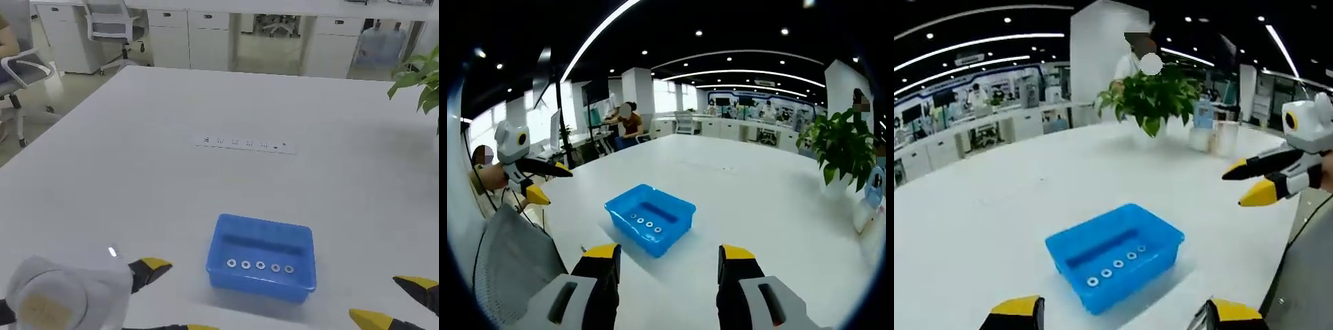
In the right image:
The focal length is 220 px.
(1) How far away does the container at pixel column 1114, row 253 sit from the point where this was shot? A rough figure will do.
Solution: 318 millimetres
(2) How far away does pixel column 1104, row 304 sit from the point where this was shot? A rough figure will do.
Solution: 217 millimetres
(3) How far away does pixel column 991, row 70 sit from the point where this was shot? A rough figure will do.
Solution: 4568 millimetres
(4) How far away does pixel column 1144, row 141 sit from the point where this was shot? A rough figure will do.
Solution: 845 millimetres
(5) How far away does pixel column 1209, row 274 sit from the point where this was shot? A rough figure will do.
Solution: 264 millimetres
